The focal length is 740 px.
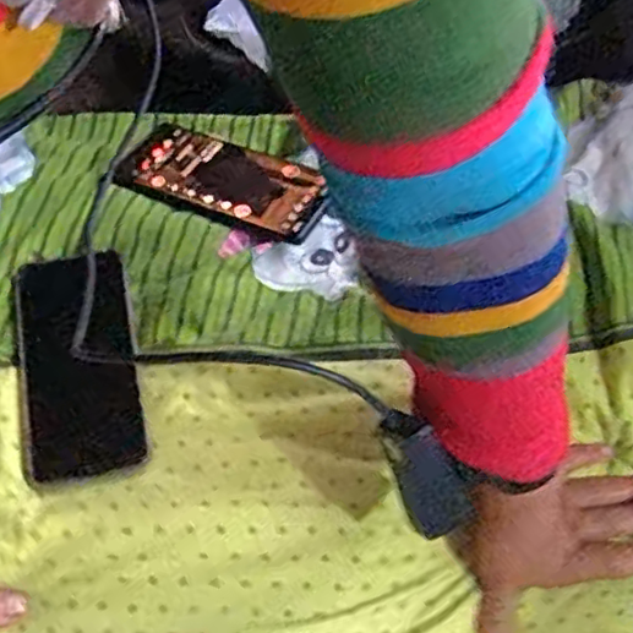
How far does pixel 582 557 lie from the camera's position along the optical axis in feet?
1.582

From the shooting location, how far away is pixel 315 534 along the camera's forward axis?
1.435 feet

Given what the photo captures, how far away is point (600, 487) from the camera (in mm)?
504

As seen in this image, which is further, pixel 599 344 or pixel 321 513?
pixel 599 344

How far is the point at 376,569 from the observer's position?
43.7 cm

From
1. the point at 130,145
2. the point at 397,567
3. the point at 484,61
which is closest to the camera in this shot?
the point at 484,61

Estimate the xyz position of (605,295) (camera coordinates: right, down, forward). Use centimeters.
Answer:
(20.0, -1.4, 51.1)

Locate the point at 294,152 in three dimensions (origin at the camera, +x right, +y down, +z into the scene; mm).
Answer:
(-17, -129, 588)

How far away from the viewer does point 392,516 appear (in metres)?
0.451

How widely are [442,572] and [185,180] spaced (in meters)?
0.332

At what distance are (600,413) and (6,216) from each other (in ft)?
1.454

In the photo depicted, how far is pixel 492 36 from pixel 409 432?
0.690ft

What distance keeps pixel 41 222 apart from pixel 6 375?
12.3cm

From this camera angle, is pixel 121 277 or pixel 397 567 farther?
pixel 121 277

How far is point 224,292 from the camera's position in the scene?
0.505 meters

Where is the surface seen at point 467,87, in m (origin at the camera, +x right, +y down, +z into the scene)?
(0.050, -0.077, 0.250)

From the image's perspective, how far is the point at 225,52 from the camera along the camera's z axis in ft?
2.663

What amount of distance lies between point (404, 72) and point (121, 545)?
0.315 metres

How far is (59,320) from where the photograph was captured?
0.504 metres

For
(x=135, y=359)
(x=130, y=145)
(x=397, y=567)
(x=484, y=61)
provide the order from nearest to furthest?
(x=484, y=61) < (x=397, y=567) < (x=135, y=359) < (x=130, y=145)

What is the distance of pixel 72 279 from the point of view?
1.670 feet

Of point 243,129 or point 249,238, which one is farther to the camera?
point 243,129

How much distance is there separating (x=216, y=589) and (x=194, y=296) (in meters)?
0.192
